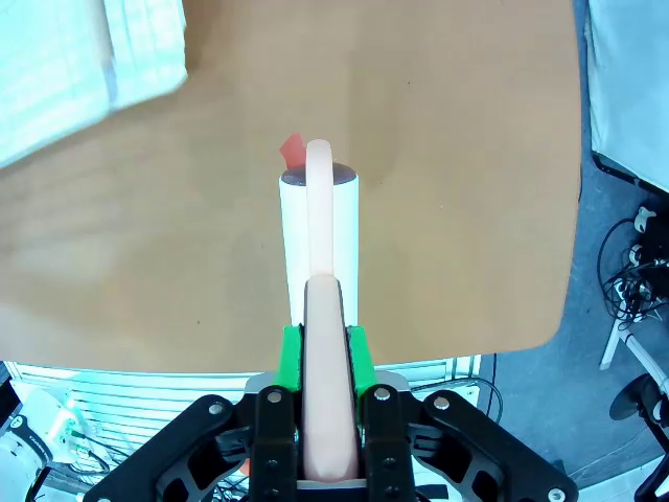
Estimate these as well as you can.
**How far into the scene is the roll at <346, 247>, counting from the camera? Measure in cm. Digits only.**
19.5

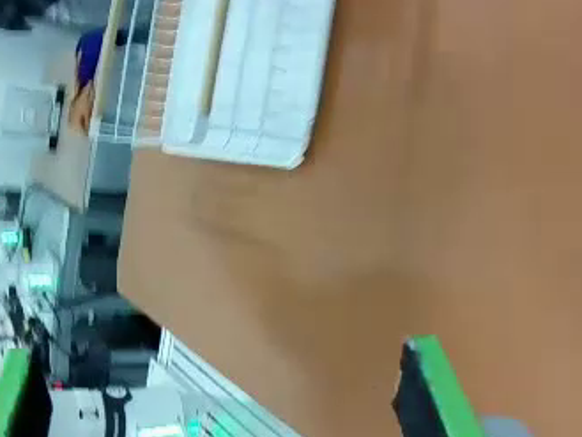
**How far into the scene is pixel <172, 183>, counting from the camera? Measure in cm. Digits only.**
106.3

